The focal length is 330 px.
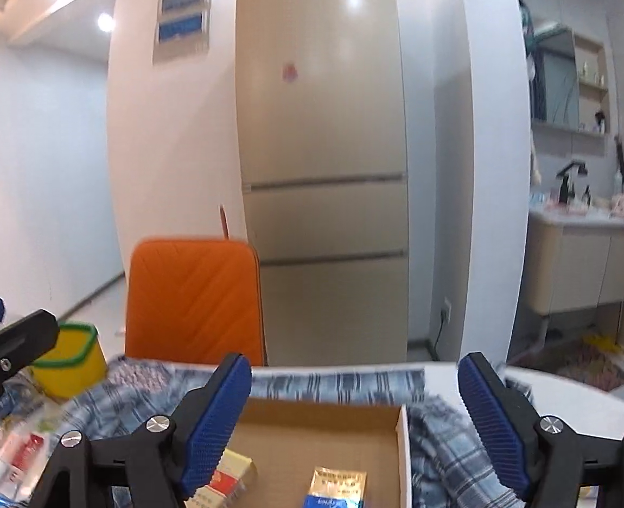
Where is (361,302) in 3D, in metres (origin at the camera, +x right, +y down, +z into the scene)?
(0.162, 0.162, 1.092)

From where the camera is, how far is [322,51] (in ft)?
2.900

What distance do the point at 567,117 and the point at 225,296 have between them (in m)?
1.800

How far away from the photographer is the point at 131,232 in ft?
5.342

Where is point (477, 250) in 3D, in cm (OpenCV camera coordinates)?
(59.2, -1.7, 109.3)

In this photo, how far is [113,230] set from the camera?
3132 mm

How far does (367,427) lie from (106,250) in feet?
11.554

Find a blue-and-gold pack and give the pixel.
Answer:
[331, 507]

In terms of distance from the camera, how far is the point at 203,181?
153.2cm

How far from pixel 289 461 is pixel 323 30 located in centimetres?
106.7

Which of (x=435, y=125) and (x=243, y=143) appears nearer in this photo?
(x=243, y=143)

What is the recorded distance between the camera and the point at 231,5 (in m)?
1.269

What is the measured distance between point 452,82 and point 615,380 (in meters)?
1.701

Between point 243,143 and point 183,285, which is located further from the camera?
point 243,143

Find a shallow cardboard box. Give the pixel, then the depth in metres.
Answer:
(334, 428), 0.351 metres

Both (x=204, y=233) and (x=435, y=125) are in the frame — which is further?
(x=204, y=233)

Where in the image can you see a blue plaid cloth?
[459,471]

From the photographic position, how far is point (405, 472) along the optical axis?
0.800 feet

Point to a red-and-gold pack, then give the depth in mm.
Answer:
(225, 485), 259 mm

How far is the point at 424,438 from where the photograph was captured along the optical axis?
30.1cm

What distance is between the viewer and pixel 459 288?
1.219 metres
